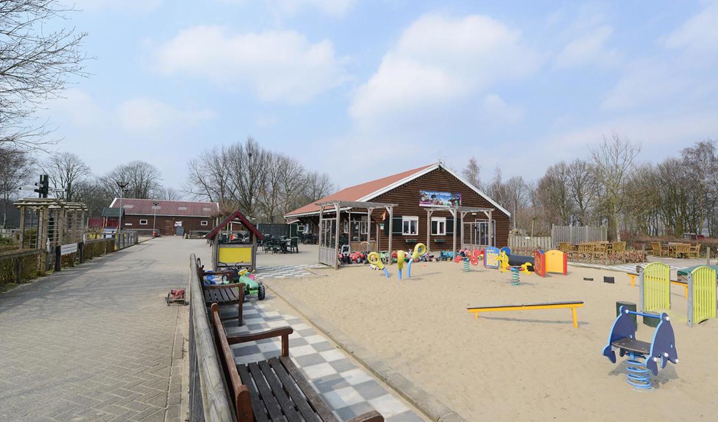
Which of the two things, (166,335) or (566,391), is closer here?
(566,391)

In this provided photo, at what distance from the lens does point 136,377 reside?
402 centimetres

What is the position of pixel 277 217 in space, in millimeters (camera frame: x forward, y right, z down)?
(46109, -10824, 894)

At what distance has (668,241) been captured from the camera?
77.2 ft

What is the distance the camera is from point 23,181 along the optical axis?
34353 mm

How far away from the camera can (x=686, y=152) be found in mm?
32701

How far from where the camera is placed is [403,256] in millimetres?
11525

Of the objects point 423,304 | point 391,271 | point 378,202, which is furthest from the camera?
point 378,202

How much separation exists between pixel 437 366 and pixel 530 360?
1337 millimetres

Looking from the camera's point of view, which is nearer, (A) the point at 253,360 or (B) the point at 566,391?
(B) the point at 566,391

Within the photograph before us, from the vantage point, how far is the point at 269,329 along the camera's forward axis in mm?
6183

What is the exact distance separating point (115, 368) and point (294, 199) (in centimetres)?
4387

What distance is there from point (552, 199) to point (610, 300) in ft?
118

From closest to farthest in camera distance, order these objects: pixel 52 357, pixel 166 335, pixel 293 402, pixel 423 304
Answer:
pixel 293 402
pixel 52 357
pixel 166 335
pixel 423 304

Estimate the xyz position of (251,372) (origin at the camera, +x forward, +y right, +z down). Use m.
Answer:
(3.27, -1.01, 1.53)

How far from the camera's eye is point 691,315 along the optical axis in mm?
6295

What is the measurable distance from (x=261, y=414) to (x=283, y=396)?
31 centimetres

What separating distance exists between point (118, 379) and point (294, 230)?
31.2 m

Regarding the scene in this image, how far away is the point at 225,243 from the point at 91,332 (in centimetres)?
679

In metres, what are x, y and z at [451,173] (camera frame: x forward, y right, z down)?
(23.63, 6.41, -2.57)

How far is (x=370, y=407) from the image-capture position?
11.3 ft

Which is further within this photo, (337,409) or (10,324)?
(10,324)

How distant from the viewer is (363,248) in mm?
19877
